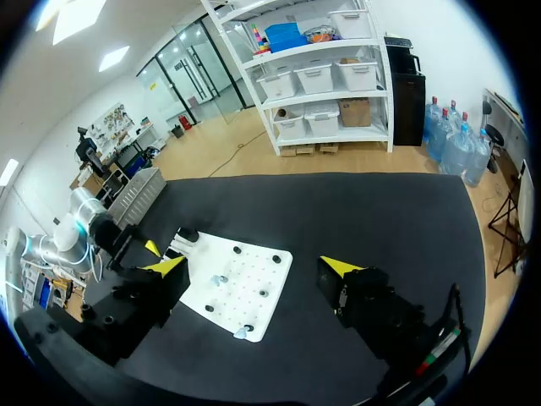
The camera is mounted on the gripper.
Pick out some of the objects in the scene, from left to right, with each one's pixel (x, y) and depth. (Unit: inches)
- grey plastic basket: [131, 205], 20.4 in
- white perforated board: [234, 285], 10.8 in
- light blue plastic piece: [242, 333], 7.5 in
- white storage bin: [279, 84], 48.8 in
- cardboard box: [287, 150], 69.2 in
- white storage bin: [293, 127], 60.2 in
- cardboard box: [308, 149], 65.0 in
- white storage bin: [314, 76], 42.2 in
- white storage bin: [322, 117], 52.7 in
- cardboard box: [325, 147], 61.0 in
- white metal shelf: [341, 91], 42.5 in
- cardboard box: [354, 112], 51.3 in
- white storage bin: [359, 76], 35.0 in
- white metal shelf: [374, 132], 50.8 in

